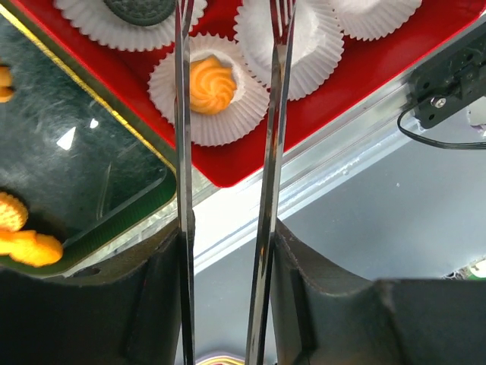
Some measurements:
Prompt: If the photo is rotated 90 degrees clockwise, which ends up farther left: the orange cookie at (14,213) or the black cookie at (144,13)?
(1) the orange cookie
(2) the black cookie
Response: (1) the orange cookie

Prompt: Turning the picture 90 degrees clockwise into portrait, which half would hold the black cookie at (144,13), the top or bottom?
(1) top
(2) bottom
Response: (1) top

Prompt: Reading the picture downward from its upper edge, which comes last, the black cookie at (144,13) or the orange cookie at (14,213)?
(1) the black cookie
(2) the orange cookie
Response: (2) the orange cookie

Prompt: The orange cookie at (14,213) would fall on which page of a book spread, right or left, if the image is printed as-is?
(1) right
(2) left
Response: (2) left

